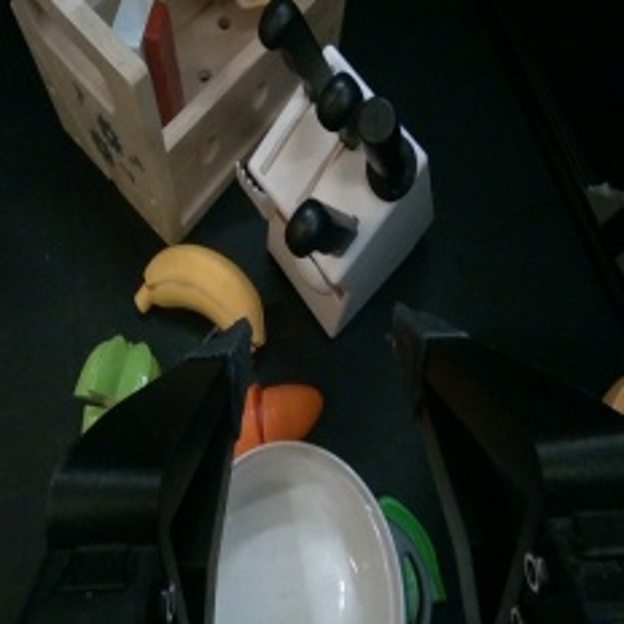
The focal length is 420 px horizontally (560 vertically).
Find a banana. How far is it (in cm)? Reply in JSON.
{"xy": [200, 286], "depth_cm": 27.5}
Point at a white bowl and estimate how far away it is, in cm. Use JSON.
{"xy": [294, 544], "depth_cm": 24.4}
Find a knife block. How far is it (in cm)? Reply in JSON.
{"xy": [348, 195], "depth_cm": 20.9}
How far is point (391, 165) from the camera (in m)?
0.175
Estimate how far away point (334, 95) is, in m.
0.160
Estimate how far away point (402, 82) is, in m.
0.399
